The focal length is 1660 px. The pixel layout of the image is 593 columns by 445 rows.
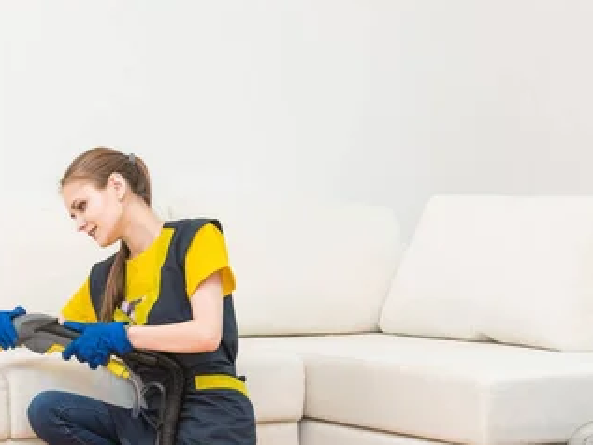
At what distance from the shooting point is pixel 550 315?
13.0ft

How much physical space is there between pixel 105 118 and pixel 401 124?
3.33 feet

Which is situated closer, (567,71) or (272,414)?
(272,414)

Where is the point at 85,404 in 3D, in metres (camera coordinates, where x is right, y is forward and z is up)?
(-0.45, 3.55, -0.39)

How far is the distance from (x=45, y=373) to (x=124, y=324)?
1.18ft

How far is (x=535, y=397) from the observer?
3.46m

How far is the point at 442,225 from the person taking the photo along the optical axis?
443 centimetres

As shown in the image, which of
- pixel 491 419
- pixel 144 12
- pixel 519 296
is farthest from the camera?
pixel 144 12

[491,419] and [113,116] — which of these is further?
[113,116]

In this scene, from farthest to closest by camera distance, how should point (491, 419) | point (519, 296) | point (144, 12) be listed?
point (144, 12) → point (519, 296) → point (491, 419)

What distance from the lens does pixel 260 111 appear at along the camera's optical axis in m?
4.97

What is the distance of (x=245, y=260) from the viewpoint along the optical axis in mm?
4442

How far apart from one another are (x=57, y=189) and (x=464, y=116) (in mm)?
1431

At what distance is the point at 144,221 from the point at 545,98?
2.32 m

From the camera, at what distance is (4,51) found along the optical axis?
4.56 meters

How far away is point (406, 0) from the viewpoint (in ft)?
17.2

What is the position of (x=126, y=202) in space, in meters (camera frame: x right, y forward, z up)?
(-0.36, 3.50, 0.04)

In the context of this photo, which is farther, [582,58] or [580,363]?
[582,58]

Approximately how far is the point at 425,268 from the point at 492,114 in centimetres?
116

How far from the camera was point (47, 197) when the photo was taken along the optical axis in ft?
15.0

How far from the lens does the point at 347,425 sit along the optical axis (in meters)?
3.86

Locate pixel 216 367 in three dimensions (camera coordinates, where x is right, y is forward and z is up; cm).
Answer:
(-17, 349, -31)

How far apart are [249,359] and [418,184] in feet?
5.18
